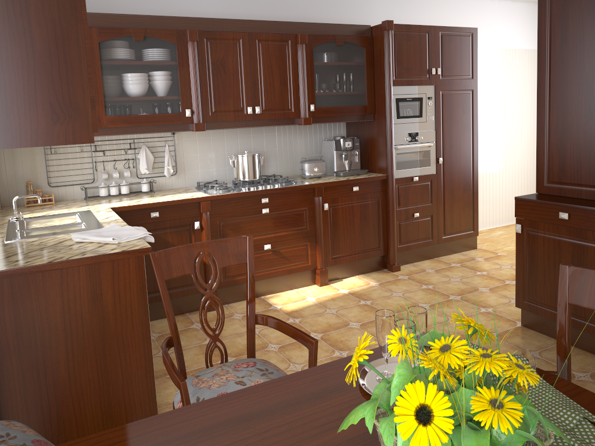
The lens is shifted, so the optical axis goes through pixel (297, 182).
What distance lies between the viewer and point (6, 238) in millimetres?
2425

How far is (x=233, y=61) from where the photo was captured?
367 centimetres

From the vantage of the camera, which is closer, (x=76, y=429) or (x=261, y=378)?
(x=261, y=378)

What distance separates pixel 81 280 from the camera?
203 cm

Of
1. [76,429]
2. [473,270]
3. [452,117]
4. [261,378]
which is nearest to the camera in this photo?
[261,378]

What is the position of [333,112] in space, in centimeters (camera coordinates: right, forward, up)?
(28, 409, 55)

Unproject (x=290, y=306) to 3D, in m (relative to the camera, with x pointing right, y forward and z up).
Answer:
(-0.05, 3.61, -0.87)

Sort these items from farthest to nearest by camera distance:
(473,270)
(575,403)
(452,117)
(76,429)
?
1. (452,117)
2. (473,270)
3. (76,429)
4. (575,403)

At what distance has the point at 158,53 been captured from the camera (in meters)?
3.43

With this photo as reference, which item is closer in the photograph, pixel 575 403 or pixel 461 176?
pixel 575 403

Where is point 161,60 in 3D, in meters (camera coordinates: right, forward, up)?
(-0.91, 3.44, 0.82)

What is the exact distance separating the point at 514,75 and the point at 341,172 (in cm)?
272

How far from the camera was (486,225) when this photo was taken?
18.6ft

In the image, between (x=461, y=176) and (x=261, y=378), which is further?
(x=461, y=176)

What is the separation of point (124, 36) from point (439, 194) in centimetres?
287

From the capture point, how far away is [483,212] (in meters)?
5.62

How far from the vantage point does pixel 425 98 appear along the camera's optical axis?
4373mm

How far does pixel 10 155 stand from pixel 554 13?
350 centimetres

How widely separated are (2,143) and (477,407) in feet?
6.03

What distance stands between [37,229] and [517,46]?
5.11 m

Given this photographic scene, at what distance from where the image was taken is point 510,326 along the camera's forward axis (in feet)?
10.2

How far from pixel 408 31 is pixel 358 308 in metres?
2.28

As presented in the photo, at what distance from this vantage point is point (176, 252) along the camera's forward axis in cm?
159
